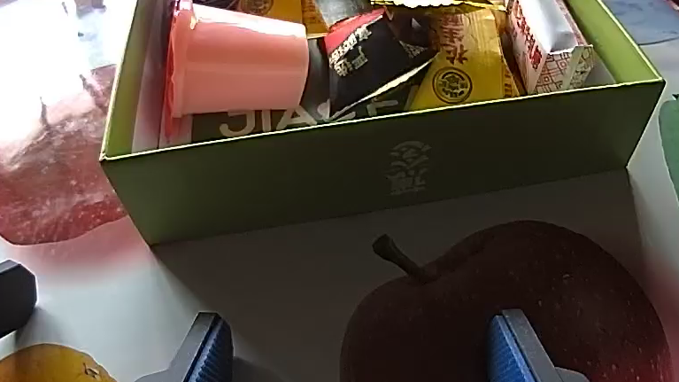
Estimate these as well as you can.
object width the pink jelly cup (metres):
0.041
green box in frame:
Yep
